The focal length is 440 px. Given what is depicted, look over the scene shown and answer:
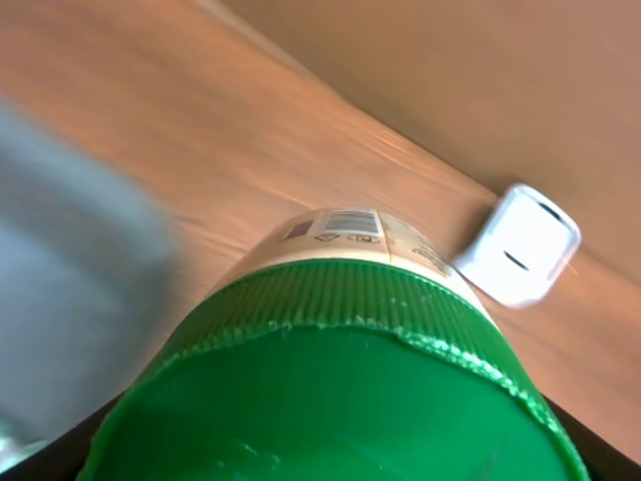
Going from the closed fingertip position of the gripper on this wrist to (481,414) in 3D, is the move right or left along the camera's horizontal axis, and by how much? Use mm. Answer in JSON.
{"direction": "right", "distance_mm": 19}

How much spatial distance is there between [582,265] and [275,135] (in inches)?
19.47

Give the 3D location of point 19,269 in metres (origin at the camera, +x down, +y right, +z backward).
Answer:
(0.028, -0.294, -0.429)

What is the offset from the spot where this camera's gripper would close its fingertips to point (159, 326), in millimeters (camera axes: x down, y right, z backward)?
(59, -176, -379)

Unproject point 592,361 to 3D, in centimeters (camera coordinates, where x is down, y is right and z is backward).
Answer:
(17.3, 38.9, -60.4)

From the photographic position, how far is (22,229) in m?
0.442

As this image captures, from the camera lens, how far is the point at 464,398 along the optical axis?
5.5cm

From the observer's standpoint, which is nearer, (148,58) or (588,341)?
(148,58)

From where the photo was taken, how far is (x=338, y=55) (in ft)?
1.885

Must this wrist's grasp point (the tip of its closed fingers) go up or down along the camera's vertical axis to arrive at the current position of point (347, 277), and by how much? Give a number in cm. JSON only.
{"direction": "up", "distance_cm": 2.8}

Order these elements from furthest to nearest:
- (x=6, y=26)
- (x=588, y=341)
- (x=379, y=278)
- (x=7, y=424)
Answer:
(x=588, y=341)
(x=6, y=26)
(x=7, y=424)
(x=379, y=278)

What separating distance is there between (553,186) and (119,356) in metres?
0.563

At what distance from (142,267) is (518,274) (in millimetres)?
450

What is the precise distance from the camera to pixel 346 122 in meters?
0.605

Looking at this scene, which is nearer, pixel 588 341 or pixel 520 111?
pixel 520 111

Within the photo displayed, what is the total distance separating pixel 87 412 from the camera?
41.2cm

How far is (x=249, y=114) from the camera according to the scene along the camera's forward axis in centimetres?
57.1

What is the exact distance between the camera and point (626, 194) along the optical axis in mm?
523

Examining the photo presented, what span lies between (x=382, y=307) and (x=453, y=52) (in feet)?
1.636

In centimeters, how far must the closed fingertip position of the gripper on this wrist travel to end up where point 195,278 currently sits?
42.9

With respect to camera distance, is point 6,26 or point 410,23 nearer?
point 410,23

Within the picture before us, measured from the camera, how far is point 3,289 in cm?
42.2

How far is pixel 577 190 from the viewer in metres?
0.555

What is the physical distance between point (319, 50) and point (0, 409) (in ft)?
1.751

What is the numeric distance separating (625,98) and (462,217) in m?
0.241

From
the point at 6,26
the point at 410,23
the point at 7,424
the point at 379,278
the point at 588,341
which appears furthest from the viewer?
the point at 588,341

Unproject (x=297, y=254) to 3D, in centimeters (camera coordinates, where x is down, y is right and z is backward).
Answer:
(0.3, -0.4, -8.1)
